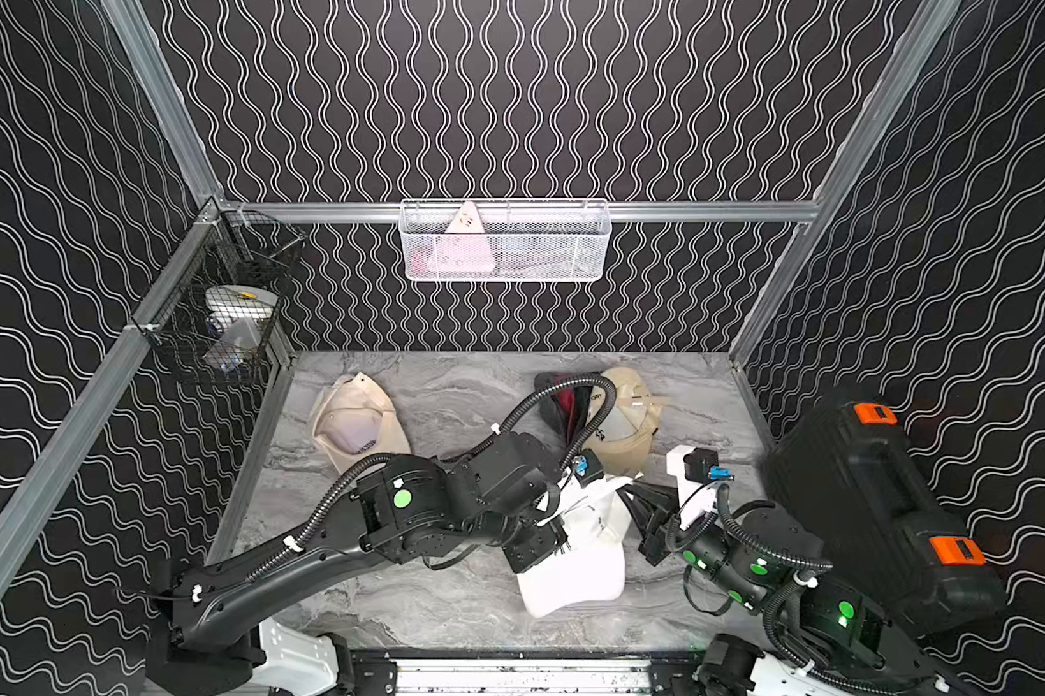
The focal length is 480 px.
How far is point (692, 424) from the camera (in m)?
1.098
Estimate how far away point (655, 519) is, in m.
0.573
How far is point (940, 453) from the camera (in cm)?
69.0
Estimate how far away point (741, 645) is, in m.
0.675
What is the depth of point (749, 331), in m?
1.182
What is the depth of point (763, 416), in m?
1.170
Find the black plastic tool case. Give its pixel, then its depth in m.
(850, 480), 0.756 m
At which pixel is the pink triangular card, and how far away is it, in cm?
(457, 254), 89.4 cm
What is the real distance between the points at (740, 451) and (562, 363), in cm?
45.5
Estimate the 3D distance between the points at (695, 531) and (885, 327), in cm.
101.9
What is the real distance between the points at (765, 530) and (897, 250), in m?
0.634
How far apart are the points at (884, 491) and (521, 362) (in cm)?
75.9
